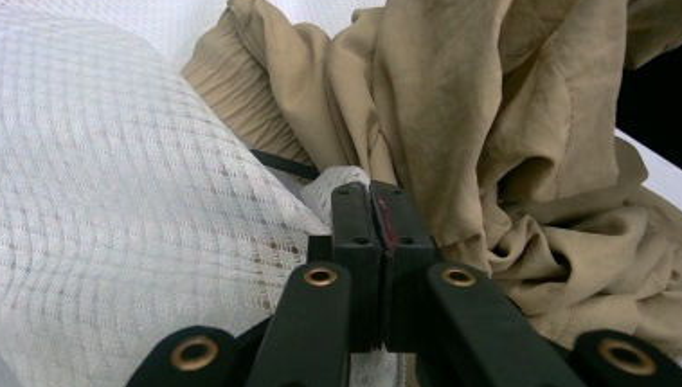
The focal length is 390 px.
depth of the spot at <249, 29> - 0.175 metres.
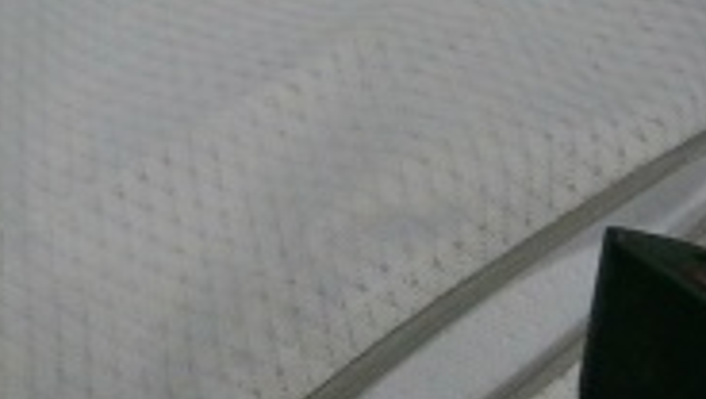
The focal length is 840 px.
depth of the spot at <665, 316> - 0.091 metres.
